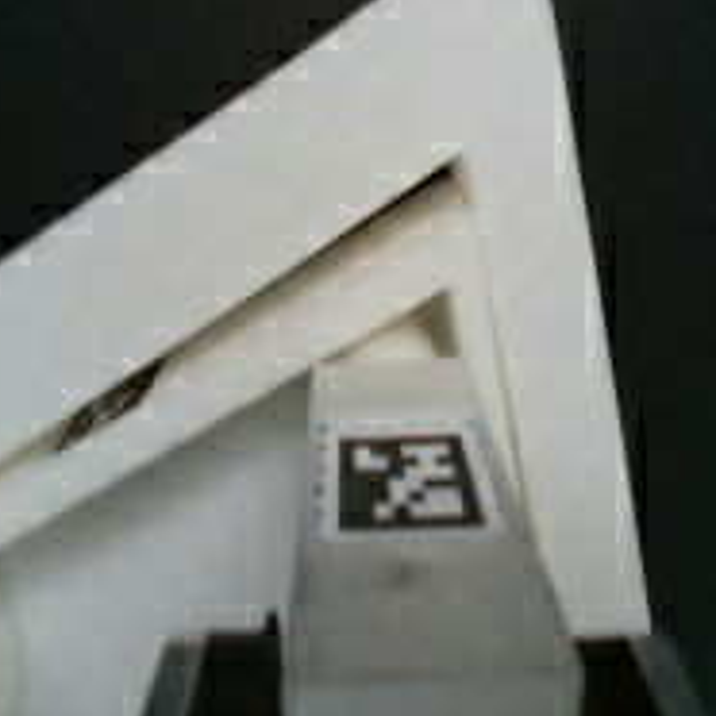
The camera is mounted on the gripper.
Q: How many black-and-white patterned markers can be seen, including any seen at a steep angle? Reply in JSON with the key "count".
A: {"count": 2}
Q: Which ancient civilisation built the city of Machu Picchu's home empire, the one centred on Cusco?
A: The Inca built the empire centred on Cusco.
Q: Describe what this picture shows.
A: A close view from a gripper shows a pale tapered part near the inner corner of a white angular frame, against a dark background.
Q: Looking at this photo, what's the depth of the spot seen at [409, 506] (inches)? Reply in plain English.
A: The spot seen at [409, 506] is at a depth of 3.0 inches.
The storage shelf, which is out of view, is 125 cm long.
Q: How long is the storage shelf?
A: 125 cm
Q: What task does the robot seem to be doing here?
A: Assembling white parts
